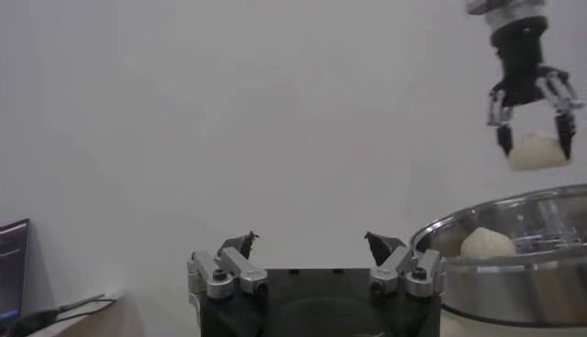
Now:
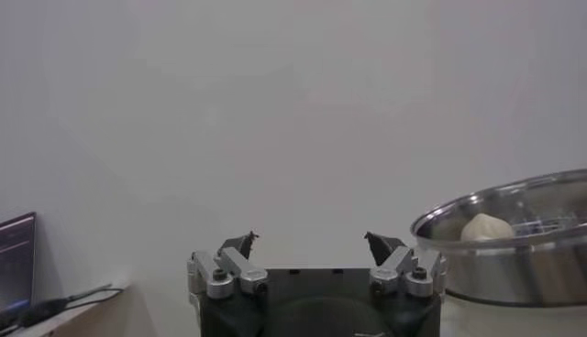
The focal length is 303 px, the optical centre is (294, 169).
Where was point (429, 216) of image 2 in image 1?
[429, 229]
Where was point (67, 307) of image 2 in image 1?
[57, 319]
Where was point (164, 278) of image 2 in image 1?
[158, 289]
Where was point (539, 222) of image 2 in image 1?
[540, 237]
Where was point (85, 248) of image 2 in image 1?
[78, 257]
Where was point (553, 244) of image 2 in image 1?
[556, 263]
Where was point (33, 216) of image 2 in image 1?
[26, 223]
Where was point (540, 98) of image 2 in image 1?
[539, 111]
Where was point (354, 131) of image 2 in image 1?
[353, 142]
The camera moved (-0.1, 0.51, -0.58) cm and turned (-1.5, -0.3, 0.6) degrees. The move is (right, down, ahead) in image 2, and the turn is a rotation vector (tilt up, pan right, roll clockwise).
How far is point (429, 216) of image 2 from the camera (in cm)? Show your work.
Same point in image 1: (429, 229)
Lens distortion: small
Without the rotation = (429, 229) rotated by (1.5, 0.3, -0.6) degrees = (431, 220)
Disparity in y = 220 - 216 = 4 px, too small to triangulate
Depth ≈ 51.6 cm
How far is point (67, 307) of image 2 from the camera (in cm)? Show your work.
Same point in image 1: (57, 319)
Lens distortion: small
Without the rotation = (57, 319) rotated by (1.5, 0.3, -0.6) degrees = (64, 311)
Disparity in y = 311 - 307 = 4 px, too small to triangulate
Depth ≈ 63.9 cm
